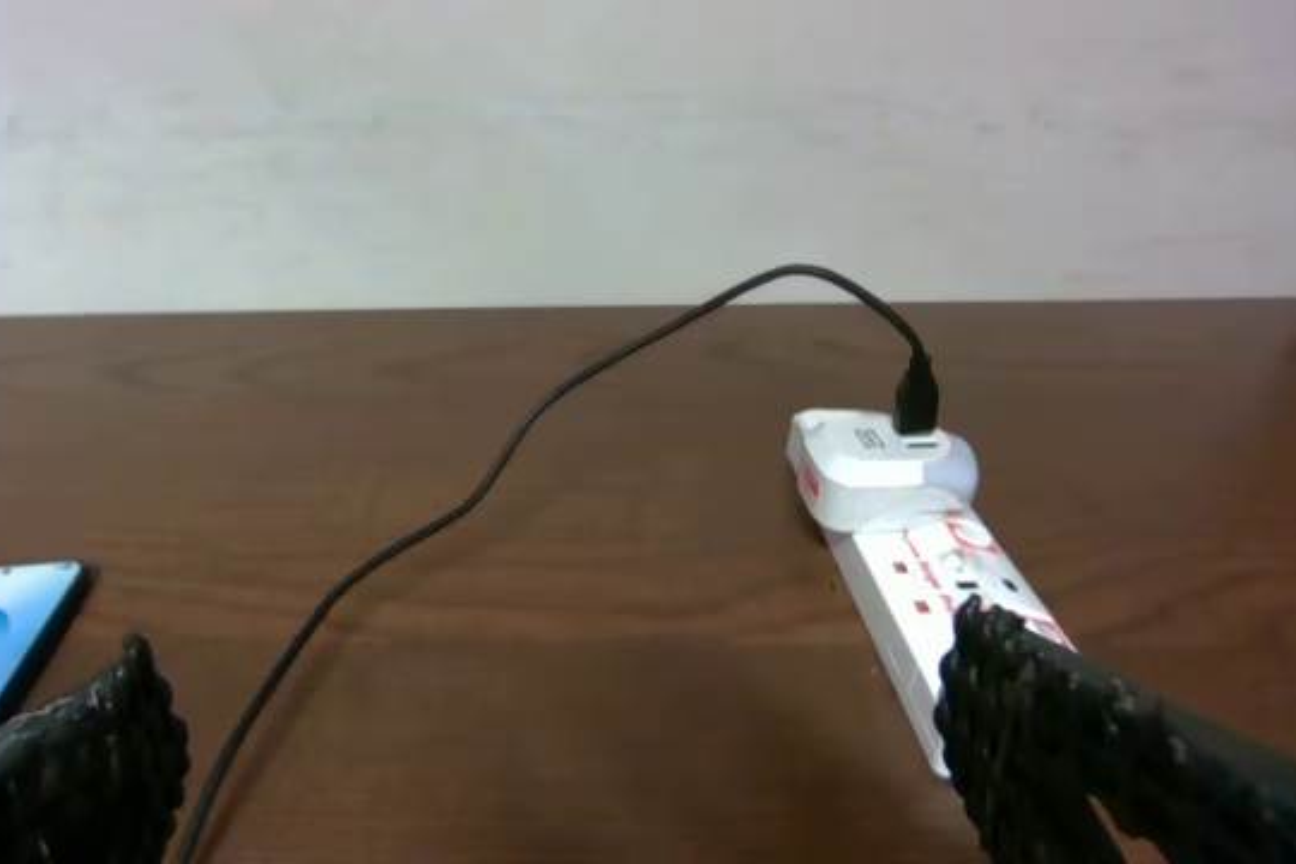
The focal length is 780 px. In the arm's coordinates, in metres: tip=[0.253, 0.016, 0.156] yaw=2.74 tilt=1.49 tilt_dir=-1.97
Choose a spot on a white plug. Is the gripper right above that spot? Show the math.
White plug: pixel (882, 457)
Where the gripper would land: below the image
Offset right in the image ≈ 0.140 m
Offset up in the image ≈ 0.215 m
Image right, in the arm's axes = (cos(yaw), sin(yaw)) = (cos(2.74), sin(2.74)) = (-0.920, 0.391)
Image up, in the arm's axes = (-sin(yaw), cos(yaw)) = (-0.391, -0.920)
Move = offset right × image right + offset up × image up = 0.140 × (-0.920, 0.391) + 0.215 × (-0.391, -0.920) = (-0.213, -0.143) m
New position = tip + move = (0.253, 0.016) + (-0.213, -0.143) = (0.040, -0.127) m
Length of the move = √((-0.213)² + (-0.143)²) = 0.257 m
Lined up (within 0.02 m)? 0.257 ≥ 0.02, so no
